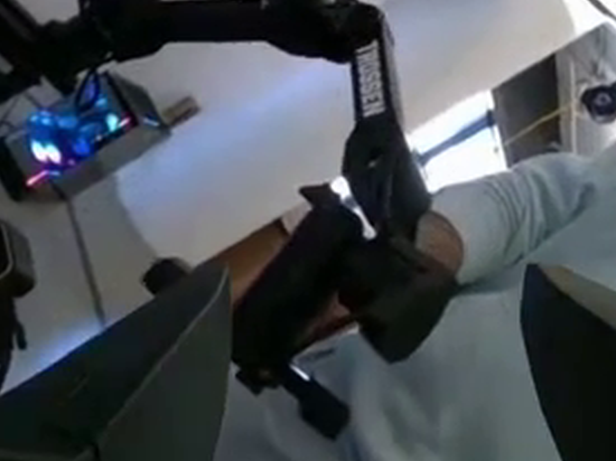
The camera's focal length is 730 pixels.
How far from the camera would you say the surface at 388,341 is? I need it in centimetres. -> Around 42.9 centimetres
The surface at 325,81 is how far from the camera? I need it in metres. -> Around 3.497 metres
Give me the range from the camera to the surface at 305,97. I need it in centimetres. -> Around 351.4 centimetres
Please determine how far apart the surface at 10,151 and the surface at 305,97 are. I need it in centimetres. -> Around 139.6 centimetres
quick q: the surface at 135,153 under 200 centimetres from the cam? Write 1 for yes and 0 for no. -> 0
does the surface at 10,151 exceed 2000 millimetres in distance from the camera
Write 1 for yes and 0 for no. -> 1
